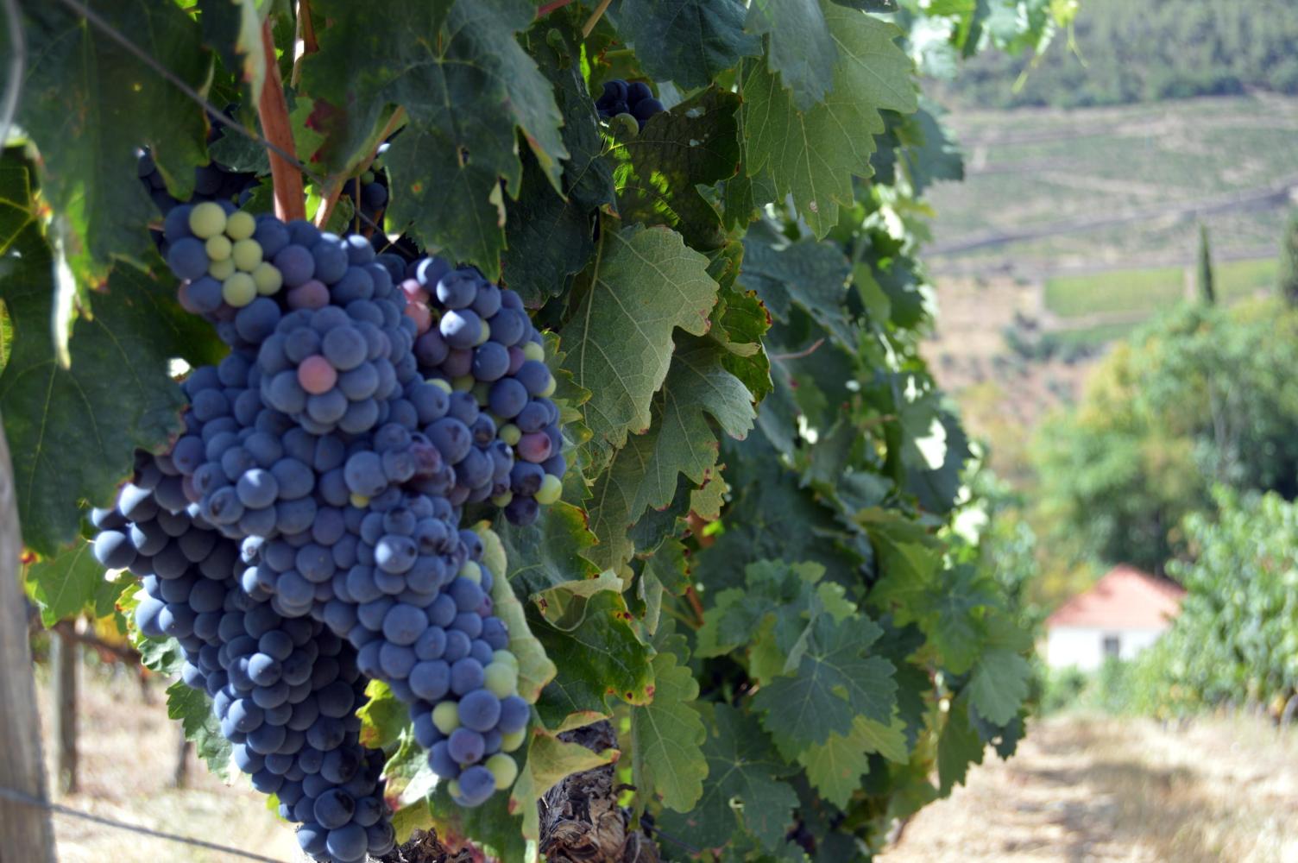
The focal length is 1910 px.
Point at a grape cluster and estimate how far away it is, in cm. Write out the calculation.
Pixel: (344, 507)
Edges: (313, 226), (360, 854)
Apparent size = √((360 - 313)² + (854 - 226)²) = 630 px
Actual size ≈ 23.9 cm
Depth = focal length · actual size / apparent size = 1910 · 23.9 / 630 = 72.5 cm
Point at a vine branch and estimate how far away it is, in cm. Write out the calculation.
Pixel: (278, 135)
Edges: (265, 21), (288, 221)
Apparent size = √((288 - 265)² + (221 - 21)²) = 201 px
Actual size ≈ 8.0 cm
Depth = focal length · actual size / apparent size = 1910 · 8.0 / 201 = 76.0 cm
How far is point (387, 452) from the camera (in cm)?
71.7
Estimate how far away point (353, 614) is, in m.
0.721
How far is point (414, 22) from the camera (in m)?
0.757
